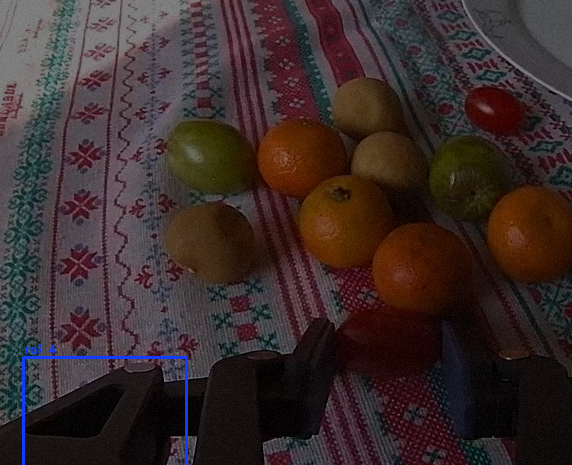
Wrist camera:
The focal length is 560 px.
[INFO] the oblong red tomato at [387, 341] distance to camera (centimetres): 16
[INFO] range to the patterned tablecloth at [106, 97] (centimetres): 26
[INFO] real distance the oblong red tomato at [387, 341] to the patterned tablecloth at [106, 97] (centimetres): 19
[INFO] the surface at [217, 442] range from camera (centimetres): 8
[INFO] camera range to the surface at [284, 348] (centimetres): 18
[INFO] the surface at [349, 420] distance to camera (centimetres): 16
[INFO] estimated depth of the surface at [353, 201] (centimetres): 18
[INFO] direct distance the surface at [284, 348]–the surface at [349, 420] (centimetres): 3
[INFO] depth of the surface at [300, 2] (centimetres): 30
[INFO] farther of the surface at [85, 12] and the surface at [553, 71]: surface at [85, 12]
